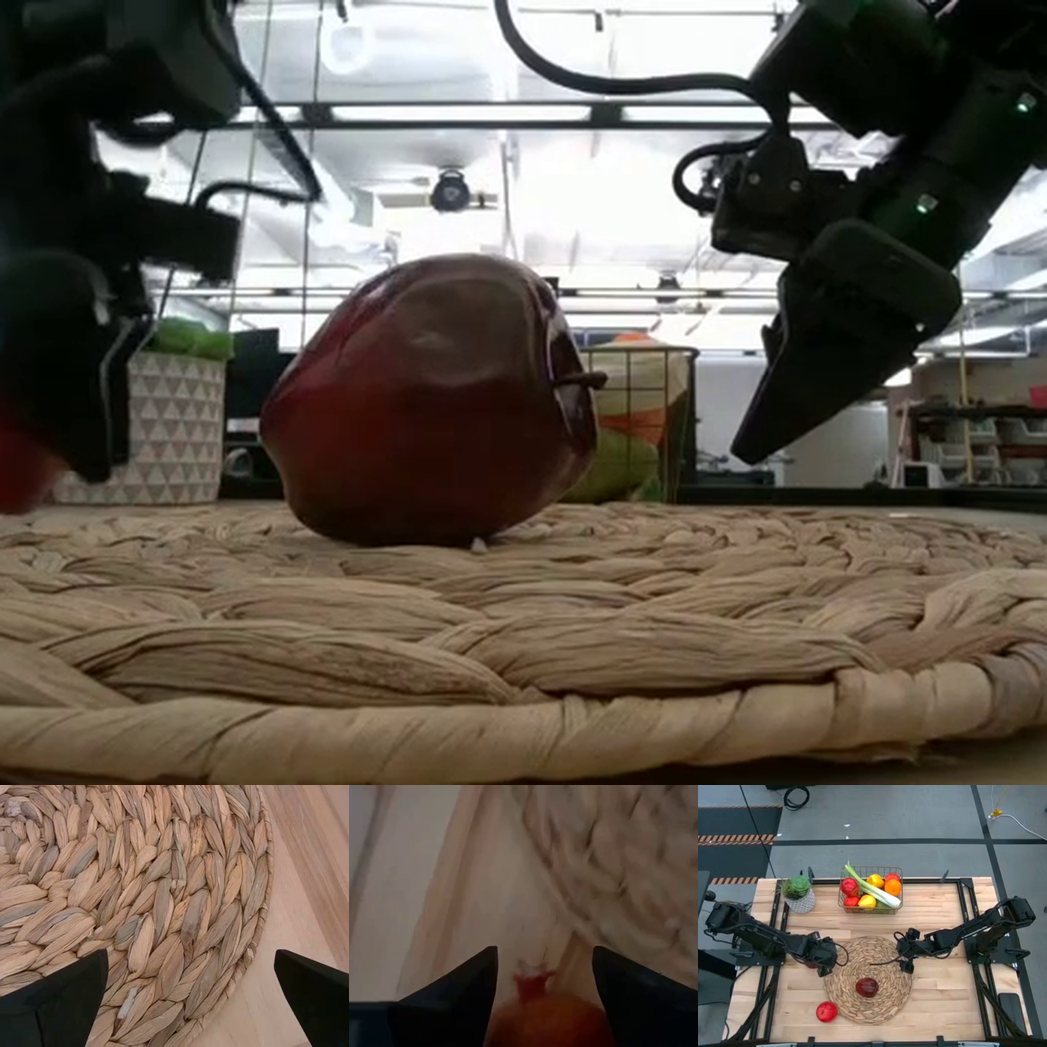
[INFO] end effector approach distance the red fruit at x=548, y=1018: 11 mm
